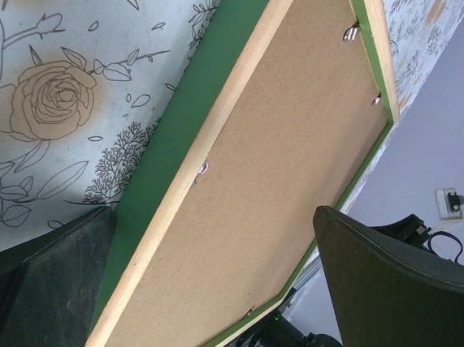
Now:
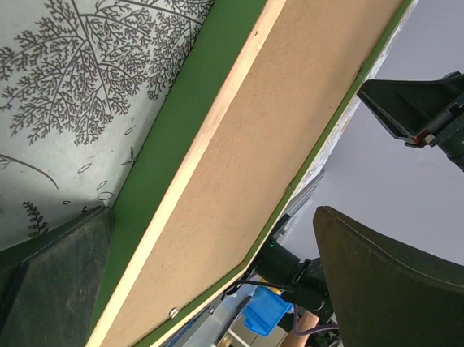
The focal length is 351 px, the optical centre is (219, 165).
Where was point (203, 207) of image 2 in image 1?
[207, 297]
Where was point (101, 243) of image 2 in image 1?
on the gripper
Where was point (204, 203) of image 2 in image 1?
[207, 293]
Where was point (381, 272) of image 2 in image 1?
on the gripper
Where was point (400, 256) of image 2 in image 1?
on the gripper
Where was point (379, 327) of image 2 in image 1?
on the gripper
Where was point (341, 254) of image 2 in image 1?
on the gripper
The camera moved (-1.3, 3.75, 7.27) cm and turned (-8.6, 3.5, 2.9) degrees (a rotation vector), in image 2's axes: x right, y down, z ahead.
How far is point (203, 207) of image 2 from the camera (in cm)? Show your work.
Same point in image 1: (207, 297)
Lens distortion: small
With the camera's turn undone = (207, 297) rotated by (8.6, -3.5, -2.9) degrees = (192, 241)
Shift in y = 241 - 207 = 34 px
Pixels from centre = 241 - 165 = 76 px
Depth = (focal length * move down - pixels from centre * move ahead) / shift = (351 * 3.75 - 76 * 7.27) / 34 = (1316.25 - 552.52) / 34 = 763.73 / 34 = 22.5 cm
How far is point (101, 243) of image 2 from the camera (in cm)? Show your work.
Same point in image 1: it moves with the camera, so can't triangulate
Estimated depth ≈ 13.1 cm
